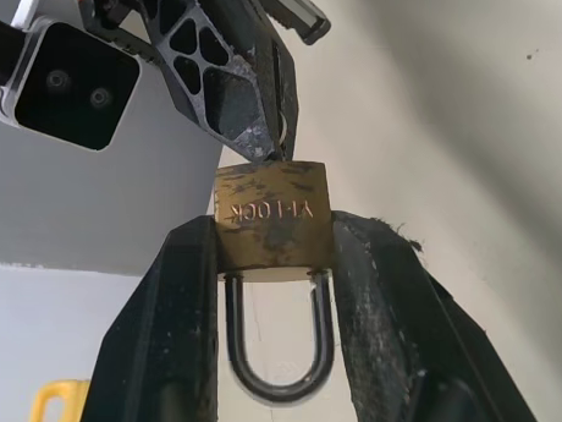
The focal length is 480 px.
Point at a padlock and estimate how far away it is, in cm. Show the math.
Pixel: (273, 208)
Endpoints: (271, 163), (283, 402)
Span in the image = sqrt((283 - 271)**2 + (402 - 163)**2) = 239 px
Real span ~ 4.8 cm
Distance = focal length * real span / span in the image = 480 * 4.8 / 239 = 9.6 cm
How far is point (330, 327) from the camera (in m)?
0.098
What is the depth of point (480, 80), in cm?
18.0
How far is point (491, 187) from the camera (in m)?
0.169
